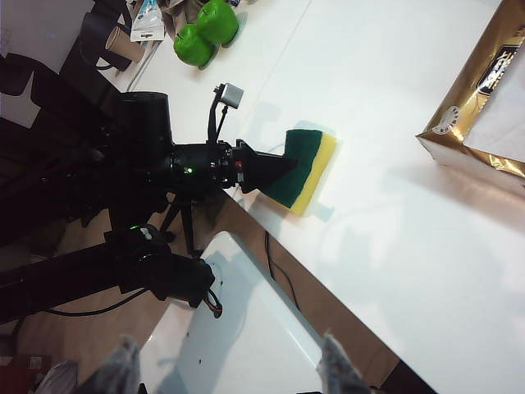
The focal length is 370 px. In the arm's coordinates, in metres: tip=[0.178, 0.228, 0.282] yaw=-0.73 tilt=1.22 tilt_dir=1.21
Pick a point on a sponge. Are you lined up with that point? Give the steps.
Sponge: pixel (303, 168)
Where the gripper would land if it went straight down: (519, 386)
Gap right in the picture ≈ -0.171 m
Gap up in the picture ≈ 0.247 m
Picture right, in the arm's axes = (cos(yaw), sin(yaw)) = (cos(-0.73), sin(-0.73)) = (0.745, -0.667)
Picture up, in the arm's axes = (-sin(yaw), cos(yaw)) = (0.667, 0.745)
Move = gap right × picture right + gap up × picture up = -0.171 × (0.745, -0.667) + 0.247 × (0.667, 0.745) = (0.037, 0.298) m
New position = tip + move = (0.178, 0.228) + (0.037, 0.298) = (0.215, 0.526) m
Distance to move = √(0.037² + 0.298²) = 0.300 m
Lined up (within 0.02 m)? 0.300 ≥ 0.02, so no
